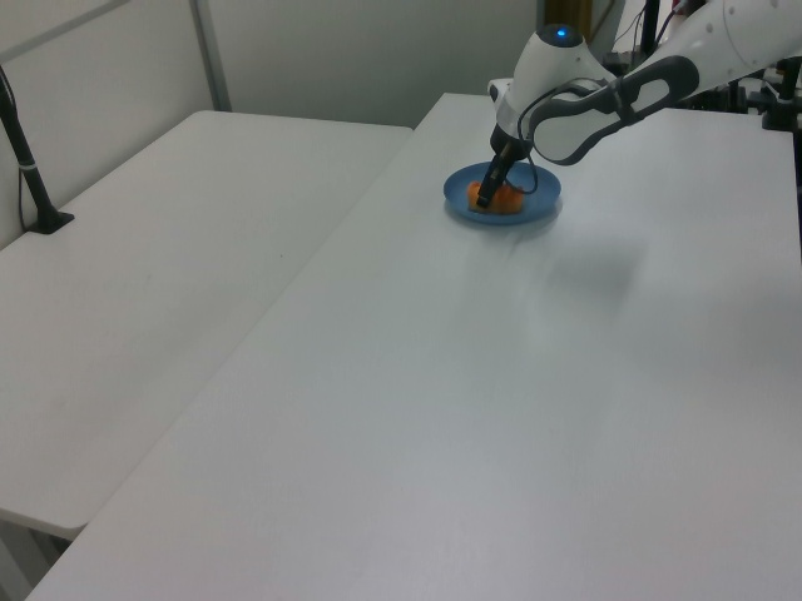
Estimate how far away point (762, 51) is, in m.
0.952
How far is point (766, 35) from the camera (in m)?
0.935
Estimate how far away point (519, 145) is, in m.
1.289
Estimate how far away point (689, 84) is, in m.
0.997
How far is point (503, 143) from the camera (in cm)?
129.7
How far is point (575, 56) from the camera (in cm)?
114.3
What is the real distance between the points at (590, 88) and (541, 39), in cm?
10.4
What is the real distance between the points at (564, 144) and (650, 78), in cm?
15.4
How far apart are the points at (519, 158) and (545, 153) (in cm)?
17.5
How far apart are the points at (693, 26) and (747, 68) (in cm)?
8.7
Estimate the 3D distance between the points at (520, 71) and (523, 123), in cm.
8.6
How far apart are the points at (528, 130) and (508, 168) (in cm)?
10.8
